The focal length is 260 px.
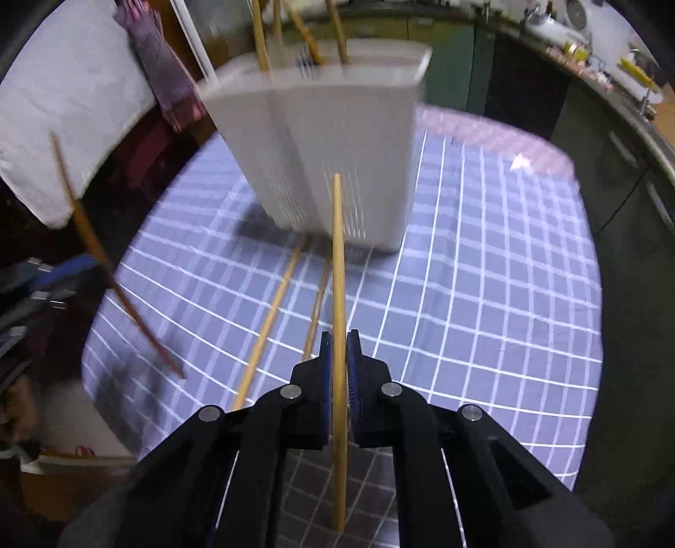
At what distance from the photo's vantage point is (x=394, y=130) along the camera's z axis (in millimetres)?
111

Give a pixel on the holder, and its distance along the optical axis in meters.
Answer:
[329,148], 0.138 meters

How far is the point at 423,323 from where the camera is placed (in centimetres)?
19.4

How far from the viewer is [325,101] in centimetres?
10.6

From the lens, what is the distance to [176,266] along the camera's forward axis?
26.3 centimetres

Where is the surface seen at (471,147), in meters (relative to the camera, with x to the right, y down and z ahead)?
(0.177, -0.172, 0.275)

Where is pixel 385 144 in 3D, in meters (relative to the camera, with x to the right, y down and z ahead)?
(0.026, -0.070, 0.122)

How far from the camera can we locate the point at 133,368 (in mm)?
213

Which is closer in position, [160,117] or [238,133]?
[238,133]

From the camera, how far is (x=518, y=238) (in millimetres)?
211

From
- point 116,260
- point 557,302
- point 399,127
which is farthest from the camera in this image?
point 116,260

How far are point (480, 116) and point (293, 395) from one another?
172.7 cm

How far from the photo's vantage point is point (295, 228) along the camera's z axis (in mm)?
251

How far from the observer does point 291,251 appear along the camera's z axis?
0.24 meters

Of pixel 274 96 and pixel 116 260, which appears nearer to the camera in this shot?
pixel 274 96

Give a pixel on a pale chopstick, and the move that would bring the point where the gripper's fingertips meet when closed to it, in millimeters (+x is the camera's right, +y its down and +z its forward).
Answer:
[338, 261], offset (0, -46, 14)

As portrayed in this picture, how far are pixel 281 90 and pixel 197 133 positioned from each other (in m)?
1.41

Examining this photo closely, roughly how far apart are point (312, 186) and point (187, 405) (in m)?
0.22

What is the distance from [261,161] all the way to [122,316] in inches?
10.53
